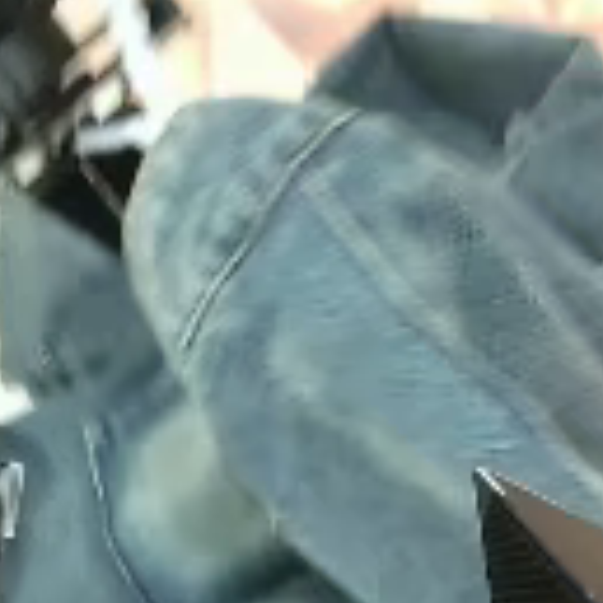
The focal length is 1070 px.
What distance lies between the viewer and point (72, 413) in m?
0.581

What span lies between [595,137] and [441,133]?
9.7 cm

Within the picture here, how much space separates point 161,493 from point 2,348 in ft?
0.496

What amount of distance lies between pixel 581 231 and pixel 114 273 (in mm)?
247

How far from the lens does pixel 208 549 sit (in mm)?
514

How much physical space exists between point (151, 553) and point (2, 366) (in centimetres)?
16.7

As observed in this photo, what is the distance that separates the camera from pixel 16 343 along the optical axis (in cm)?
61.1

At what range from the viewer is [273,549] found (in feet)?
1.654

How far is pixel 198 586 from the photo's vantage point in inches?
19.95

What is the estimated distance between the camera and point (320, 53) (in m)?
0.604

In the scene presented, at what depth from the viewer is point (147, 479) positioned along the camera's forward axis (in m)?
0.546

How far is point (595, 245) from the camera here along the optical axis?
47.1 centimetres

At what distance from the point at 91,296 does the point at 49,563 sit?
0.146 m

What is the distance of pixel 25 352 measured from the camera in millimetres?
604

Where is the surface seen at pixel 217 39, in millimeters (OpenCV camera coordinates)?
(-50, -152, 638)

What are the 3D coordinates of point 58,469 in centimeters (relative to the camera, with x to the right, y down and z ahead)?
(-13.2, 9.1, 57.0)

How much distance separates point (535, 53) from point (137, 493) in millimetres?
290

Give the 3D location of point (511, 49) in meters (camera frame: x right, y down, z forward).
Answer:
(0.100, -0.120, 0.531)
